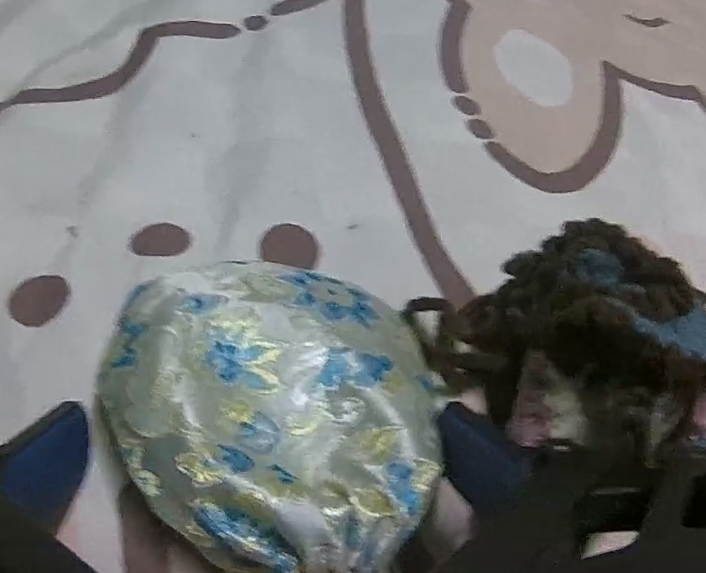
> From the camera's point of view, is pixel x=58, y=323 more than 0.1 meters away?
(a) Yes
(b) No
a
> What is the distance between the camera and pixel x=353, y=358?
(a) 0.031 meters
(b) 0.138 meters
(c) 0.065 meters
b
> I'm trying to tell which is farther from the camera, pixel x=342, y=570 or pixel x=99, y=477.
(a) pixel x=342, y=570
(b) pixel x=99, y=477
b
